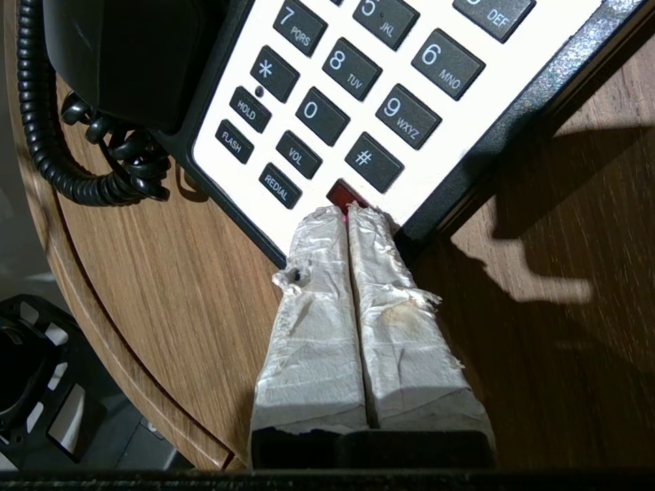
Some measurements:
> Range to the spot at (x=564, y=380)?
14.3 cm.
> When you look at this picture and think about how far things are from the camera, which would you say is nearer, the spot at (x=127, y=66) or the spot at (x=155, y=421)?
The spot at (x=127, y=66).
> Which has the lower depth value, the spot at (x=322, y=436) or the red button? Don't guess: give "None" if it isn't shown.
The spot at (x=322, y=436).
